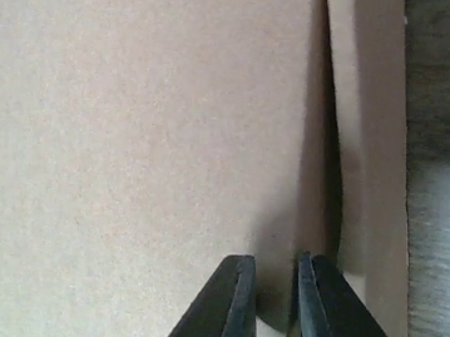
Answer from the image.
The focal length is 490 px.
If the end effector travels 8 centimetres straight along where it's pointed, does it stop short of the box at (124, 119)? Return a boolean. False
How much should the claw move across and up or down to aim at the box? Left: 3.8 centimetres, up: 1.7 centimetres.
